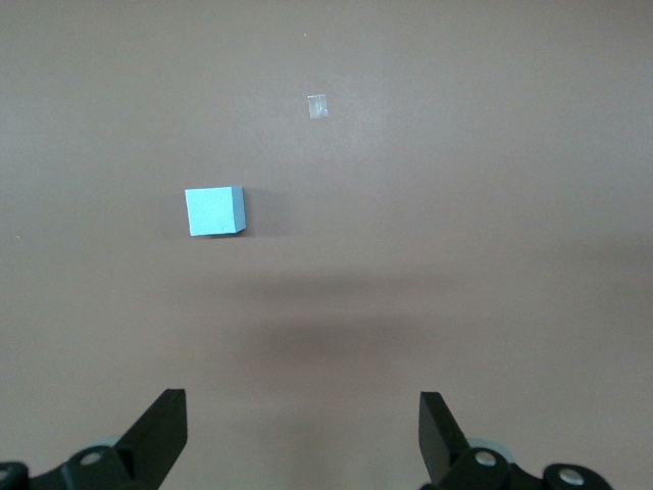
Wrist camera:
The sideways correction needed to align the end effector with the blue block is 13.6 centimeters left.
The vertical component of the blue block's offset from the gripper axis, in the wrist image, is 8.3 centimeters up.
